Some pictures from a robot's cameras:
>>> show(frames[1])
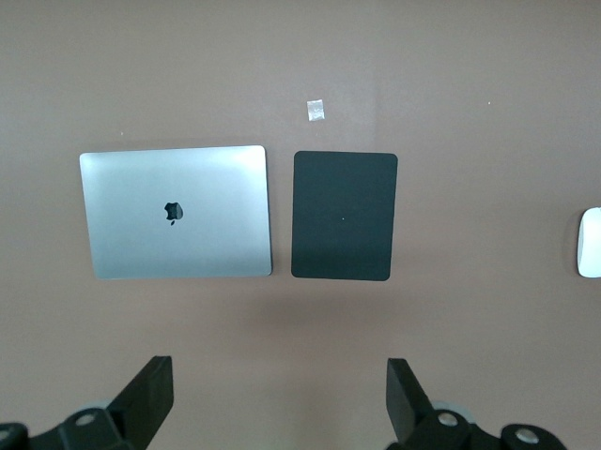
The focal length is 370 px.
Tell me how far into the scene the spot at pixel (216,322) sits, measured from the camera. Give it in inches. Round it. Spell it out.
twenty-five inches

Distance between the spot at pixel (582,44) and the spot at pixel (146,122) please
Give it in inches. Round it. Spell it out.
twenty-six inches

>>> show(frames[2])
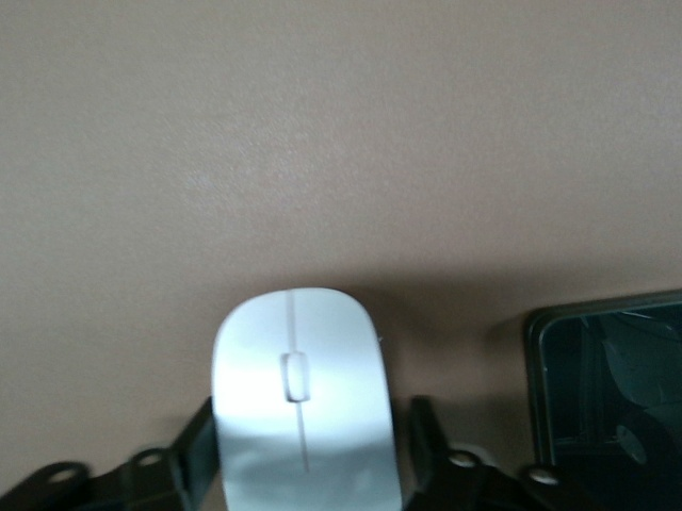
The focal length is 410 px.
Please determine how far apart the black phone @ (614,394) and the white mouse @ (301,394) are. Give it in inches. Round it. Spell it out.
four inches

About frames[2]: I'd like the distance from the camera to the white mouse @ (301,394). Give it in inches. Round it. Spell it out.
five inches

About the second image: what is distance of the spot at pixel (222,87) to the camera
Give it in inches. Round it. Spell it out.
six inches

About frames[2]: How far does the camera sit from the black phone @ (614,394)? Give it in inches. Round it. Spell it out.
six inches

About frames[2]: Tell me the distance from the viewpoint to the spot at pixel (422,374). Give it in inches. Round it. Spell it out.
six inches

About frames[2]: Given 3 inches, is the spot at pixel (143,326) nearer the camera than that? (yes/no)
no

